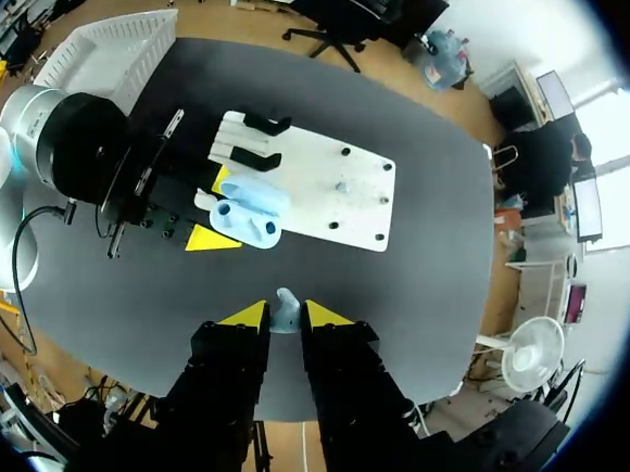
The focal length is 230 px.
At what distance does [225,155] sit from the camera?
0.970ft

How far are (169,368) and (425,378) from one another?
49.2 cm

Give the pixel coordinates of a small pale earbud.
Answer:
(285,306)

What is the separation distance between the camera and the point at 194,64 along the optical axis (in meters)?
0.290

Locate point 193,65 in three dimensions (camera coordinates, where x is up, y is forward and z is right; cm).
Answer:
(31.1, 29.0, -21.5)

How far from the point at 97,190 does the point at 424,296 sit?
18.81 inches

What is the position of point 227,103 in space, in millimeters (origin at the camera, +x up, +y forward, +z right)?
(213, 307, -138)

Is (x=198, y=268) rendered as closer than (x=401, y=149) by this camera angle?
Yes

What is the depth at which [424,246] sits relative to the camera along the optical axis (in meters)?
0.394

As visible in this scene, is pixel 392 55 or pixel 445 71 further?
pixel 392 55

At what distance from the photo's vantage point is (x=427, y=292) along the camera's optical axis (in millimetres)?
392

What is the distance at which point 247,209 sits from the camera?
0.145 metres

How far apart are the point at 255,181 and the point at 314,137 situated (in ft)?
0.762

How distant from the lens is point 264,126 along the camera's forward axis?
296 millimetres

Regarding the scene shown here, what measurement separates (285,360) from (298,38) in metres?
1.805

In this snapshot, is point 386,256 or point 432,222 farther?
point 432,222

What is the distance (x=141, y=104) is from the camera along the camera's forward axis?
0.261m

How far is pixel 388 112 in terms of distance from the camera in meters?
0.394
